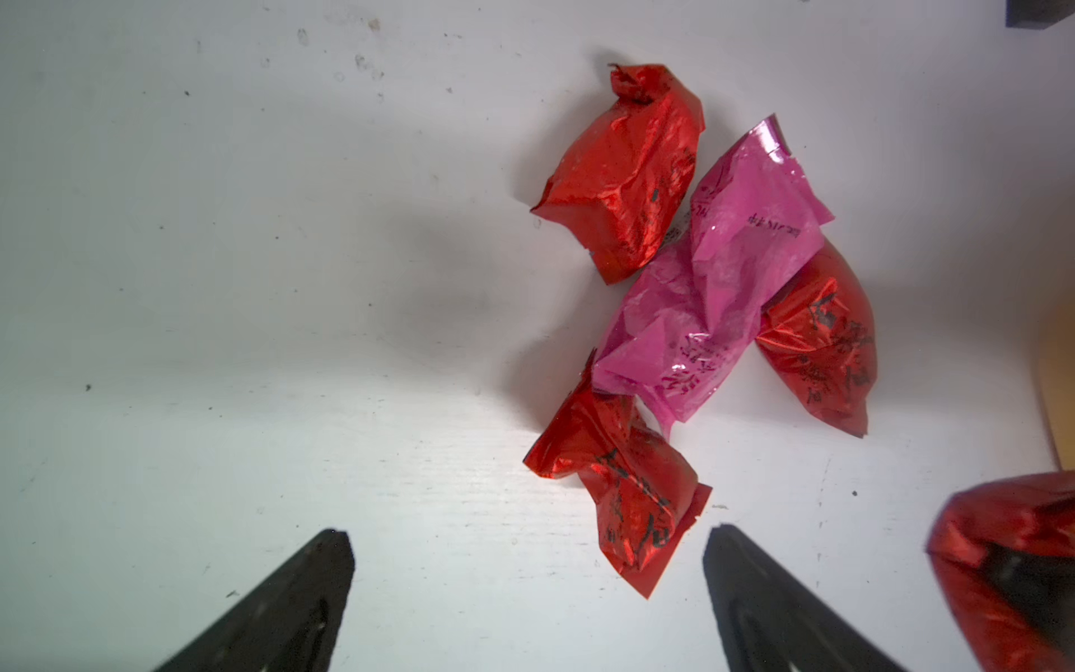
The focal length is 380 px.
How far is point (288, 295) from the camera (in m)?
0.15
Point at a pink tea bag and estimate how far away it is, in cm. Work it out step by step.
Position in the image: (681, 332)
Opposite edges: (629, 393), (798, 163)
Apparent size = √((798 - 629)² + (393 - 163)²) = 285 px
Physical size ≈ 11.4 cm
Distance from the camera = focal length · physical size / apparent size = 380 · 11.4 / 285 = 15.2 cm
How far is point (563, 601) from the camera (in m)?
0.19
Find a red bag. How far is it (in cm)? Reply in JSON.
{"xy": [617, 185], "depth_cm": 14.4}
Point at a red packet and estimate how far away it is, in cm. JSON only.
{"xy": [599, 442], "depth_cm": 14.5}
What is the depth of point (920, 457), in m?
0.23
